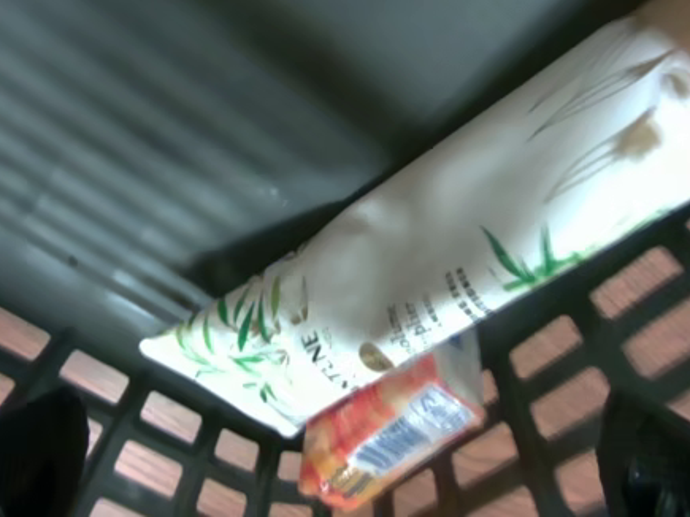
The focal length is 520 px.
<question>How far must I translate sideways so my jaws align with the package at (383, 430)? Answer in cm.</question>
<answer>1.6 centimeters right</answer>
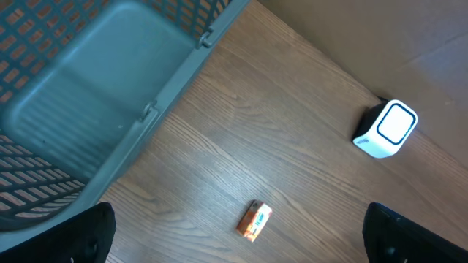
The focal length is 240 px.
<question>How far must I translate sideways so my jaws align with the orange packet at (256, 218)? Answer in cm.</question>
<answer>4.1 centimeters right</answer>
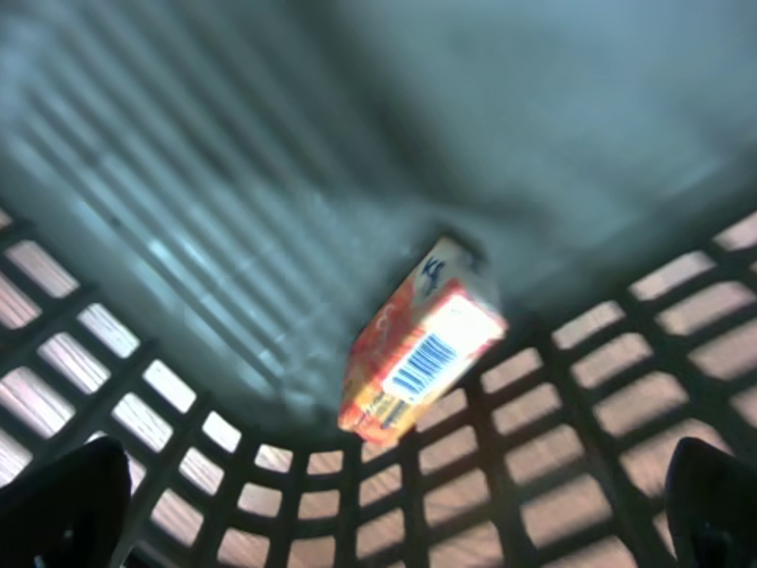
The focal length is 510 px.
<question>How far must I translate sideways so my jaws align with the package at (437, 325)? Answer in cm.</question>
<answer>1.8 centimeters right</answer>
